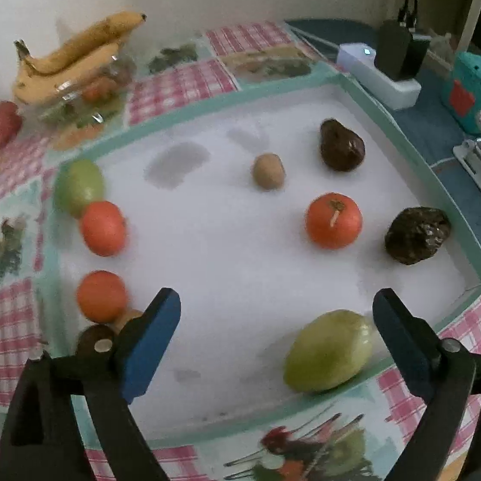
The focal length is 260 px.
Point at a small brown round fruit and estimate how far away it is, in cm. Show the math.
Position in the image: (267, 167)
Endpoints: (263, 154), (272, 189)
Size in pixels = sqrt((272 - 263)^2 + (189 - 154)^2) = 36 px
Real size: about 2.6 cm
Depth = focal length * real size / size in pixels = 260 * 2.6 / 36 = 18.8 cm
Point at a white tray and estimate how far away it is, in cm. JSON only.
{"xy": [229, 245], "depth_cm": 17.6}
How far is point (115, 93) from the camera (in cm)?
27.7
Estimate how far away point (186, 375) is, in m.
0.135
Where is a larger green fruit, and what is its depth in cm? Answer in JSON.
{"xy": [332, 347], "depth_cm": 11.4}
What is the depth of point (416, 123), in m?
0.248
